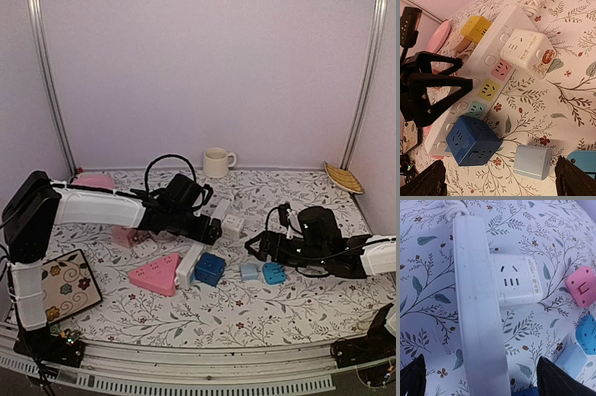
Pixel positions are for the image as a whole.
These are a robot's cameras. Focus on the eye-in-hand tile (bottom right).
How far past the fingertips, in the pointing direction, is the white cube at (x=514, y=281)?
Estimated 6.4 centimetres.

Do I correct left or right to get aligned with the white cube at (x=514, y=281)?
Right, no doubt.

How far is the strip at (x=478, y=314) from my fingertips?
It's 3.9 centimetres.

